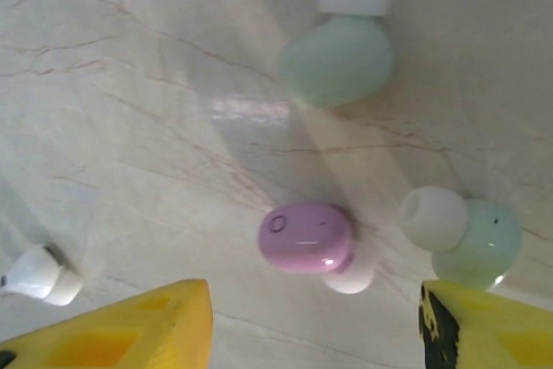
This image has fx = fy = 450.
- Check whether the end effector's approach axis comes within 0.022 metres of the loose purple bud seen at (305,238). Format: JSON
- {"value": true}
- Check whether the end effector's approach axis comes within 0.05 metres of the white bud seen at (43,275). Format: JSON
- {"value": false}
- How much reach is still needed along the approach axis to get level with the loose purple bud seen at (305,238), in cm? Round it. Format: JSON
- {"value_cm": 1}
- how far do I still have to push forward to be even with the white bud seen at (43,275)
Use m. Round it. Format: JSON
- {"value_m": 0.04}
